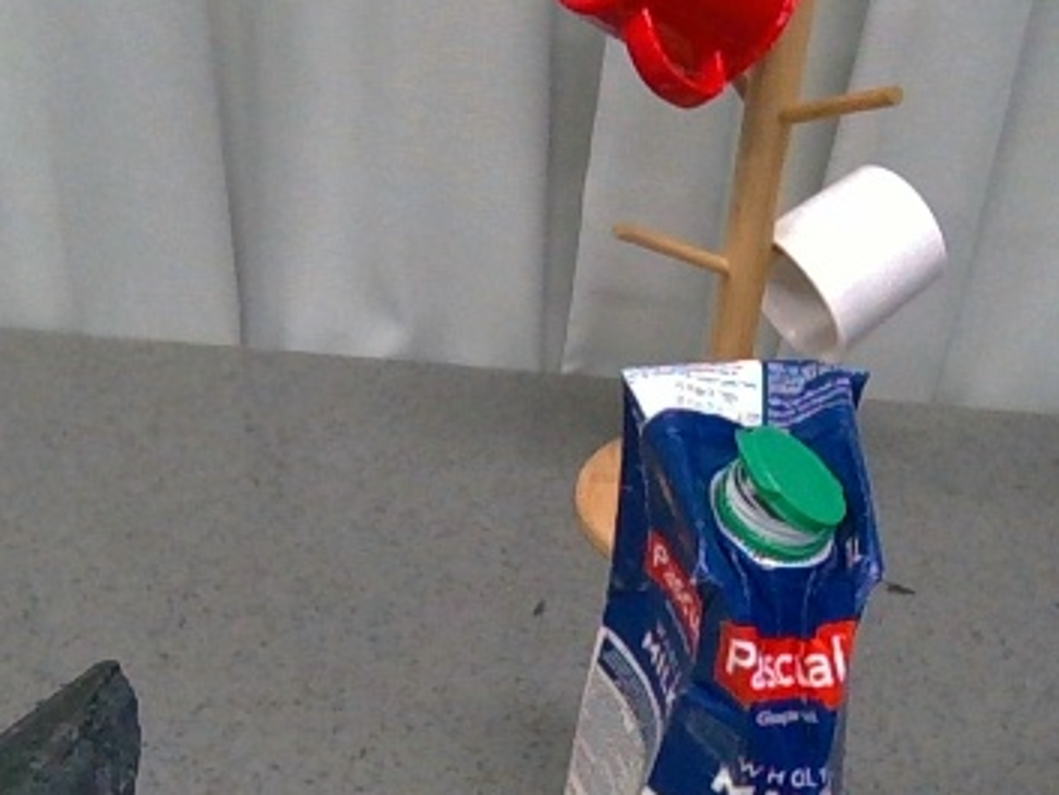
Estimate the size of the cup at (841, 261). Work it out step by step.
Physical size ≈ 8.5 cm
Opposite edges: (769, 316), (922, 201)
Size in pixels = √((922 - 769)² + (316 - 201)²) = 191 px
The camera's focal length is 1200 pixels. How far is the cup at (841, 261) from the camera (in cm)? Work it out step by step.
Depth = focal length × physical size / size in pixels = 1200 × 8.5 / 191 = 53.4 cm
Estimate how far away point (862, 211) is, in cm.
52.6
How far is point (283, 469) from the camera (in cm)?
62.5
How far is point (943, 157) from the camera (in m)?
0.631
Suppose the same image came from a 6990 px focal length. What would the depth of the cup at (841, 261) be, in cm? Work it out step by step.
Depth = focal length × physical size / size in pixels = 6990 × 8.5 / 191 = 311.1 cm
